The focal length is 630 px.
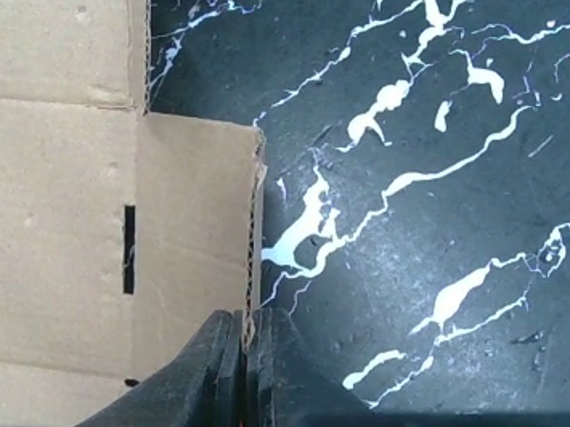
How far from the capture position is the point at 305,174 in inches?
9.06

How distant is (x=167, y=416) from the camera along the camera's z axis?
8.1 centimetres

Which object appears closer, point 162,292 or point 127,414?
point 127,414

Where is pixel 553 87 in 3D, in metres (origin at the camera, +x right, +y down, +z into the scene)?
(0.096, -0.045, 0.229)

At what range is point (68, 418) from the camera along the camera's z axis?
22.3cm

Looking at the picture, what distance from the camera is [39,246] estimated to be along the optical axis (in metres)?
0.227

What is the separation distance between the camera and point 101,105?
235 millimetres

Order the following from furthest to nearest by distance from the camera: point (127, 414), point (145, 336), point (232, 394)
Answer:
point (145, 336) > point (232, 394) > point (127, 414)

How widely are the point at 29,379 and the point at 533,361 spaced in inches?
7.10

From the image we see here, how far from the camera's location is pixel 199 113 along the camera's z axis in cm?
23.4

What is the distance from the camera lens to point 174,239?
226 millimetres

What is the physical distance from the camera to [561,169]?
8.88 inches

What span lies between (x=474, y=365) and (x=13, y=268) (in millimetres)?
169

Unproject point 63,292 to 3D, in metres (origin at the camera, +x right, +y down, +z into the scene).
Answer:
(-0.080, 0.029, 0.225)

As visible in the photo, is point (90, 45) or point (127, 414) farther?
point (90, 45)

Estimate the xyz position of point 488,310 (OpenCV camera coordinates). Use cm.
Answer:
(7.2, 3.4, 22.2)

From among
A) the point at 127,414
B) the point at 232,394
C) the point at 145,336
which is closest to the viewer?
the point at 127,414

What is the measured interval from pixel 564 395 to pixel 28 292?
0.637ft

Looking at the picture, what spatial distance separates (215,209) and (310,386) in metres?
0.139

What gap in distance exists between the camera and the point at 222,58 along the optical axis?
0.774 ft

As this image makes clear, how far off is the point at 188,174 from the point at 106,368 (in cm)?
7.5

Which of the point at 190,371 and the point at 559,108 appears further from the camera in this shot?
the point at 559,108
